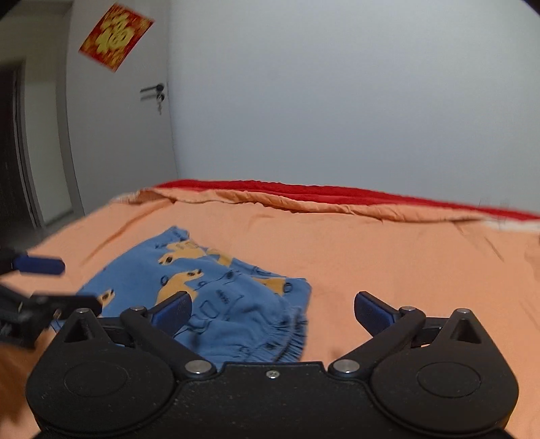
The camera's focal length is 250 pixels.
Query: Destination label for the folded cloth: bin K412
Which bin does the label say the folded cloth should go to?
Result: Bin K412
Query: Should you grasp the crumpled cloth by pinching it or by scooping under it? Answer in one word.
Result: Pinching
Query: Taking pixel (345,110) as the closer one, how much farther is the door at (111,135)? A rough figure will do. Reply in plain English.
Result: In this image, the door at (111,135) is behind pixel (345,110) by roughly 18 cm.
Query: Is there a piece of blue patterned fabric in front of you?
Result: Yes, there is.
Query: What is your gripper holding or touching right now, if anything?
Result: Your gripper isn't holding anything; its jaws are open and empty.
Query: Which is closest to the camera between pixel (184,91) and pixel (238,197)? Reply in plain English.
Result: Weighing pixel (184,91) against pixel (238,197) for camera distance, the nearer is pixel (238,197).
